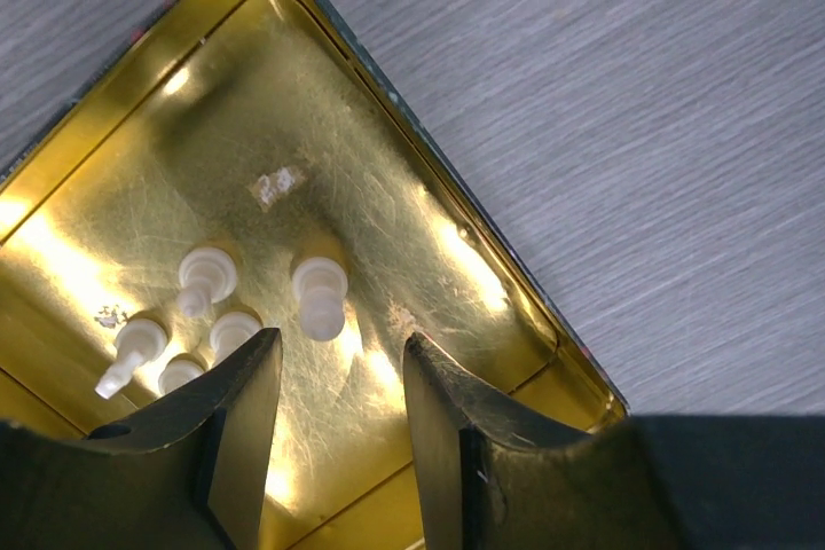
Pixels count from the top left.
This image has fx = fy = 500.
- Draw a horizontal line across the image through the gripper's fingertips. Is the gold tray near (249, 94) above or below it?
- Above
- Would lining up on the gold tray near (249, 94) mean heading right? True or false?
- False
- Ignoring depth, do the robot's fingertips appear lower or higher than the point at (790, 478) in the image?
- Higher
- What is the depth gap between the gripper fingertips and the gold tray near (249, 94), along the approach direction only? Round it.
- Roughly 7 cm
